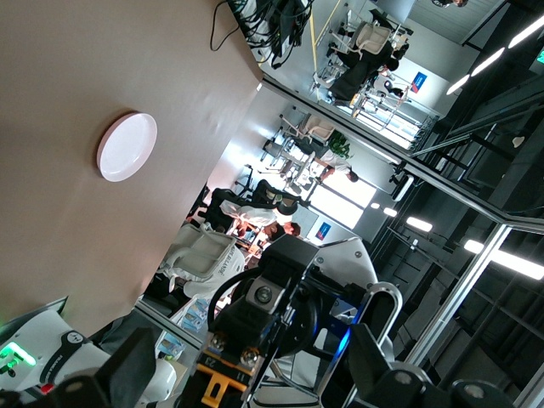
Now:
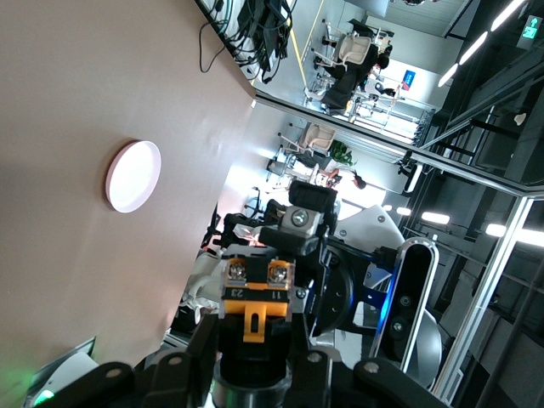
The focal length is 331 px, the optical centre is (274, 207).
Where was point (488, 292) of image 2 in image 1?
[454, 306]
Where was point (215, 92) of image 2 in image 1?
[222, 71]
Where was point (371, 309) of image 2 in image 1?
[332, 337]
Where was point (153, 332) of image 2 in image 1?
[125, 297]
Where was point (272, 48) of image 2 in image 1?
[287, 34]
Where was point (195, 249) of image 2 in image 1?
[179, 222]
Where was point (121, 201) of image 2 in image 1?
[111, 170]
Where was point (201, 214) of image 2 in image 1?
[190, 190]
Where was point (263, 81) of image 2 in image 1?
[273, 66]
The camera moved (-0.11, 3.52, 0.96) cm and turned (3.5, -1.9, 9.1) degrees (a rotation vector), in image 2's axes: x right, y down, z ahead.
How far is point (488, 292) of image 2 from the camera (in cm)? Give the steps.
In image 1: (454, 306)
Lens distortion: small
Without the rotation = (454, 306) rotated by (-3.5, 1.9, -9.1) degrees = (488, 299)
Disparity in y = 299 − 292 = 7 px, too small to triangulate
Estimated depth ≈ 133.3 cm
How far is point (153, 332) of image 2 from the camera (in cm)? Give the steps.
In image 1: (125, 297)
Lens distortion: small
Without the rotation = (125, 297) rotated by (-3.5, 1.9, -9.1) degrees = (153, 340)
Disparity in y = 340 − 332 = 8 px, too small to triangulate
Estimated depth ≈ 137.6 cm
